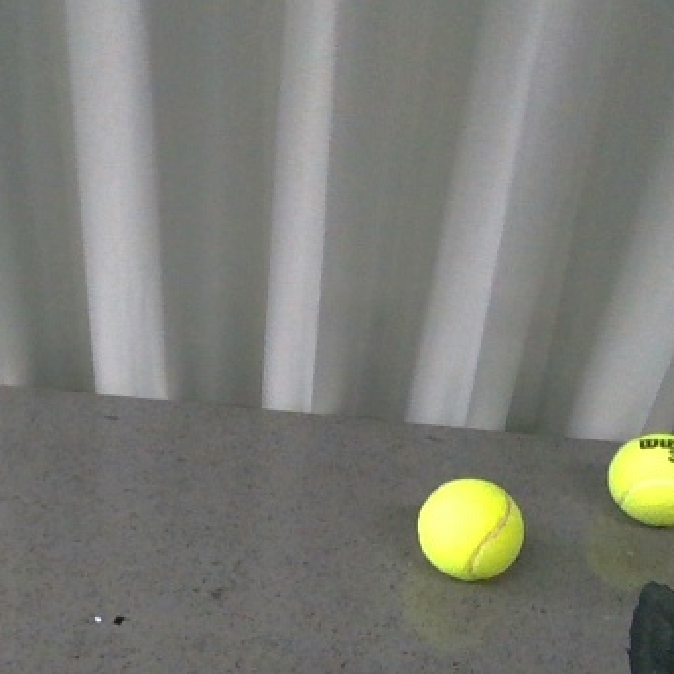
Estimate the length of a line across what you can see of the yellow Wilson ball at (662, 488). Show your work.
True size ~ 6.8 cm
Edge pixels: (662, 434), (662, 525)
Apparent size = 525 - 434 = 91 px
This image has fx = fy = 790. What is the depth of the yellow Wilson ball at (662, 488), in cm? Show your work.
Depth = focal length * true size / apparent size = 790 * 6.8 / 91 = 59.0 cm
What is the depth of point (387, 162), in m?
0.598
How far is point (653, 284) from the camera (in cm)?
61.2
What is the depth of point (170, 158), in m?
0.618
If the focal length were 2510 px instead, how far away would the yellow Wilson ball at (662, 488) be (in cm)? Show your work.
Depth = focal length * true size / apparent size = 2510 * 6.8 / 91 = 187.6 cm
